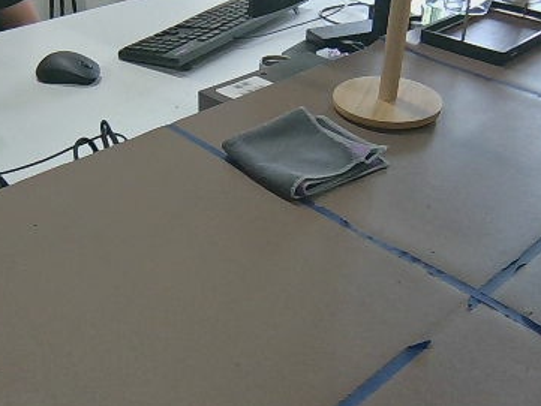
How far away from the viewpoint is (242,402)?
1.508 ft

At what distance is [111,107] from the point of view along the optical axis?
1.07m

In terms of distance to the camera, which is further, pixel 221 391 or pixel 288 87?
pixel 288 87

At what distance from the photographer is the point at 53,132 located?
1.00 m

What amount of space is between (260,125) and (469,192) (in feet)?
0.74

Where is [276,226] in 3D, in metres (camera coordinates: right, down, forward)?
(0.005, 0.022, 0.635)

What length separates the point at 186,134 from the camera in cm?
78.1

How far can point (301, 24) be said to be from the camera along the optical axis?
55.41 inches

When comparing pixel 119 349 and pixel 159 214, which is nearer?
pixel 119 349

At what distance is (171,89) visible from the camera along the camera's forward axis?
113.7 centimetres

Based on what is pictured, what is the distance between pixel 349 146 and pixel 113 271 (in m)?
0.29

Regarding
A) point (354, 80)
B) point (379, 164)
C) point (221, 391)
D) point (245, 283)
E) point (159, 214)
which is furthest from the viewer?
point (354, 80)

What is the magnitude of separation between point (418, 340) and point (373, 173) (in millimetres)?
245

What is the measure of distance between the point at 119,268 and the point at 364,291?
0.20 m

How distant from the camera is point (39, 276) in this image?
0.56 m

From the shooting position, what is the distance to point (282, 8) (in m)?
1.08

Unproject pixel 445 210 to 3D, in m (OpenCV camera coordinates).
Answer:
(0.164, 0.007, 0.669)

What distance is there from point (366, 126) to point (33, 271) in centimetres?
41.5

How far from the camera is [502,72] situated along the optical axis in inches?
38.04

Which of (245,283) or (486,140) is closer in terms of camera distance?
(245,283)

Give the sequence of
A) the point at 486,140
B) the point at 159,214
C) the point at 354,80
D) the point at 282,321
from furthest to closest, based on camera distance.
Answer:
the point at 354,80
the point at 486,140
the point at 159,214
the point at 282,321

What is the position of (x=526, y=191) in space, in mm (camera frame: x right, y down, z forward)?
(251, -11, 707)

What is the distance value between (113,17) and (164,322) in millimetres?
1064
